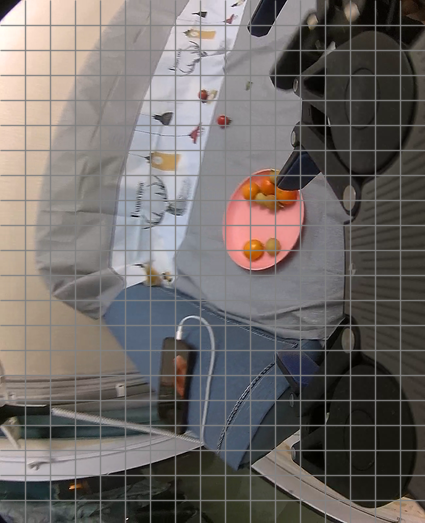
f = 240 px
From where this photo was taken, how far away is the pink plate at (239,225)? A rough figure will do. 0.51 m
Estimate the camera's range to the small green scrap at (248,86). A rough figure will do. 0.53 m
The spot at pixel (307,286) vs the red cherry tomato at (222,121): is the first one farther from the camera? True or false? False
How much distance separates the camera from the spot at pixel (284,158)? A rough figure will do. 0.44 m
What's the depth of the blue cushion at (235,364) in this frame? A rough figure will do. 0.32 m
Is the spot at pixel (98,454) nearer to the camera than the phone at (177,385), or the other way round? The phone at (177,385)
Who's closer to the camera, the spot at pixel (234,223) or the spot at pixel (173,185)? The spot at pixel (234,223)
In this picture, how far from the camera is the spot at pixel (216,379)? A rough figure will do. 0.32 m
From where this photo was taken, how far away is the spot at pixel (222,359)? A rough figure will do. 0.33 m
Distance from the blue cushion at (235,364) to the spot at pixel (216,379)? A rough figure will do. 0.03 m
